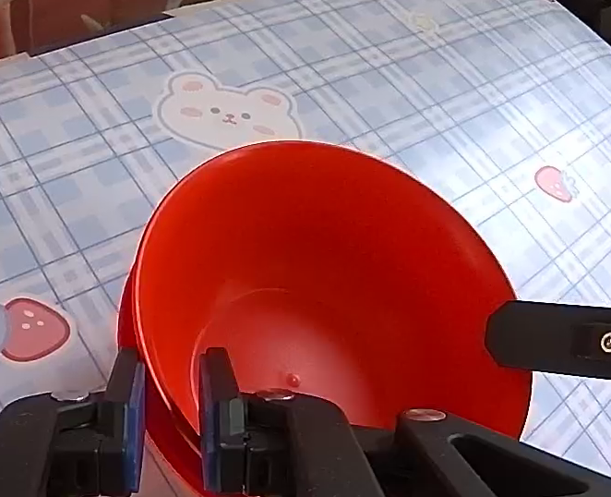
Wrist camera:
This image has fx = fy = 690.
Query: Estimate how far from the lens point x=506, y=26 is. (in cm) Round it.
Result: Approximately 42 centimetres.
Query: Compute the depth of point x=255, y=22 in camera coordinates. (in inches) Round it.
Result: Approximately 14 inches.
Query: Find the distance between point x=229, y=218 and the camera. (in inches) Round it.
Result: Approximately 7 inches.
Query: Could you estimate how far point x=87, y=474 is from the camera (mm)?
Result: Approximately 95 millimetres.
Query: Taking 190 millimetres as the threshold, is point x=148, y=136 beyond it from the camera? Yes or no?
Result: Yes.
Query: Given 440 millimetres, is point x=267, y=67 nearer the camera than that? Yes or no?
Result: Yes.
